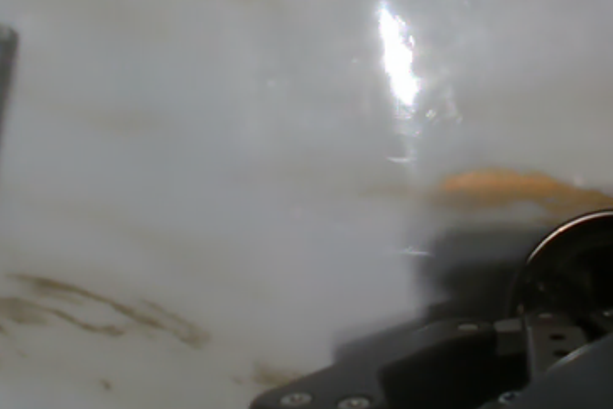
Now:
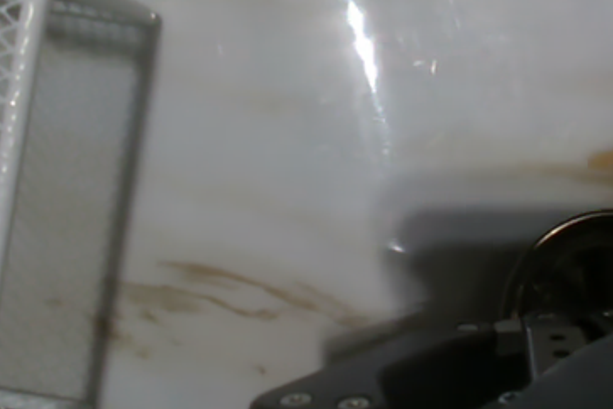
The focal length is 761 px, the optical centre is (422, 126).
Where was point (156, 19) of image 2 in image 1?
[11, 36]
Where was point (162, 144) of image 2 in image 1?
[16, 158]
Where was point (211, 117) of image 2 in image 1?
[65, 132]
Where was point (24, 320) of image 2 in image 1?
out of view
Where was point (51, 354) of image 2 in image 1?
out of view
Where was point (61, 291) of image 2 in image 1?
out of view
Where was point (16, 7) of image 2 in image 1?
out of view
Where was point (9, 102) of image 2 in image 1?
out of view
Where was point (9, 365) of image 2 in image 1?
out of view
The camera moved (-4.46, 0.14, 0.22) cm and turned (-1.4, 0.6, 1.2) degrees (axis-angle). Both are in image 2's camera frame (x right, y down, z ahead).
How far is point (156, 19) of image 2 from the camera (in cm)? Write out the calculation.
Match in image 1: (11, 36)
Lens distortion: small
Without the rotation = (11, 36) rotated by (1.4, -0.6, -1.2) degrees = (-3, 25)
Shift in x = -3 - 156 = -159 px
Pixels from centre = -3 - 422 = -425 px
Depth = (focal length × move right - pixels from centre × move ahead) / shift = (761 × (-4.46) - (-425) × 0.22) / (-159) = (-3394.06 - (-93.5)) / (-159) = -3300.56 / (-159) = 20.8 cm
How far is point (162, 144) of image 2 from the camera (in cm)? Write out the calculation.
Match in image 1: (16, 158)
Lens distortion: small
Without the rotation = (16, 158) rotated by (1.4, -0.6, -1.2) degrees = (7, 148)
Shift in x = 7 - 162 = -155 px
Pixels from centre = 7 - 422 = -415 px
Depth = (focal length × move right - pixels from centre × move ahead) / shift = (761 × (-4.46) - (-415) × 0.22) / (-155) = (-3394.06 - (-91.3)) / (-155) = -3302.76 / (-155) = 21.3 cm
